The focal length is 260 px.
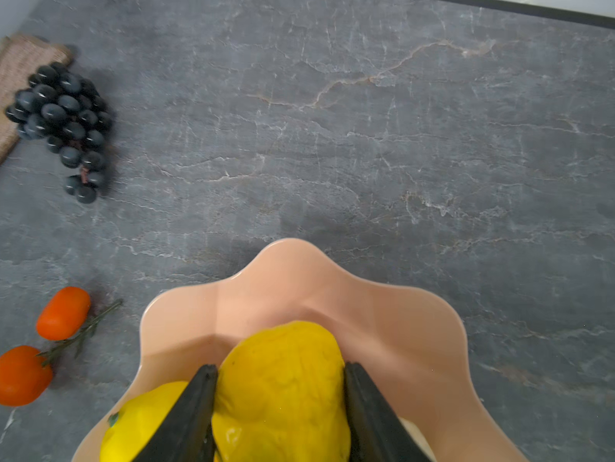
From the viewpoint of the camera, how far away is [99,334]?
0.222 metres

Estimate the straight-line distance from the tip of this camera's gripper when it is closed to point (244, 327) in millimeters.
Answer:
108

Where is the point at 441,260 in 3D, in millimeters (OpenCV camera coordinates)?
(110, 23, 230)

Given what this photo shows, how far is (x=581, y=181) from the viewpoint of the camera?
0.803ft

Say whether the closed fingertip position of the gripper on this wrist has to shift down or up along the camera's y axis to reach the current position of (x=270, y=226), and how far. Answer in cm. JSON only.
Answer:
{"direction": "up", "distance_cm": 5.3}

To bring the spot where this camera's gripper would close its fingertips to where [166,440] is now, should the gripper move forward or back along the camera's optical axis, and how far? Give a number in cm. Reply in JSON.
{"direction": "back", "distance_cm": 3.6}

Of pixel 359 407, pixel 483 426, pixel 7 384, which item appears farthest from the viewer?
pixel 7 384

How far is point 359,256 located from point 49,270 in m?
0.312

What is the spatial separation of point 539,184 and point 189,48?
0.392 m

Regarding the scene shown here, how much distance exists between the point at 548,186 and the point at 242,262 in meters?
0.271

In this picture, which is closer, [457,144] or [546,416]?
[546,416]

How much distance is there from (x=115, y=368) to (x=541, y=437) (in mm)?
332

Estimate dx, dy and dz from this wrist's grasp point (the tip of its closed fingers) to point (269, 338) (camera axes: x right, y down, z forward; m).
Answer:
(-0.002, -0.012, 0.001)

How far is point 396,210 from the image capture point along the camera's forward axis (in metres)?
0.243

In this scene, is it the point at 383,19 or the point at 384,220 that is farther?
the point at 383,19

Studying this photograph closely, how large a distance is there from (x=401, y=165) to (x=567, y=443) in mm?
218

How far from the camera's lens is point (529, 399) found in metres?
0.204

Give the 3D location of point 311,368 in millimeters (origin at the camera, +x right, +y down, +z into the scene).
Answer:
(1, 43, 88)

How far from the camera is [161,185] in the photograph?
0.259 metres

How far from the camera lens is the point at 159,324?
0.163 m

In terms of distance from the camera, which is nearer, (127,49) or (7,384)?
(7,384)

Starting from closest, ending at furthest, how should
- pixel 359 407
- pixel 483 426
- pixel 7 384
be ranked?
1. pixel 359 407
2. pixel 483 426
3. pixel 7 384

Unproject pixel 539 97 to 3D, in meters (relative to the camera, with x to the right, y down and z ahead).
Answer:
(0.214, -0.117, 0.267)

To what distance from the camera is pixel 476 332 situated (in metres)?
0.216

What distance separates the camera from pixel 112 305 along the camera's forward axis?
227 mm

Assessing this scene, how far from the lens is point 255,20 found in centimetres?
31.3

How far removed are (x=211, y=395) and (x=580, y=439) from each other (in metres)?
0.257
